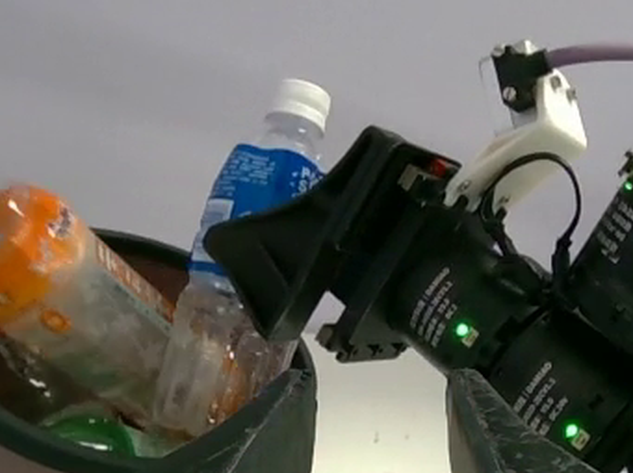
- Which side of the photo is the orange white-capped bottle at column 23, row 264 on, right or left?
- left
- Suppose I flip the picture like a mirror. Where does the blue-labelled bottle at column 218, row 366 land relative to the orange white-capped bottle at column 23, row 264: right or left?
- left
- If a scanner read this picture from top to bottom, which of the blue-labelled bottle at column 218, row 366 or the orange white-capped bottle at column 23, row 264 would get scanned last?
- the blue-labelled bottle
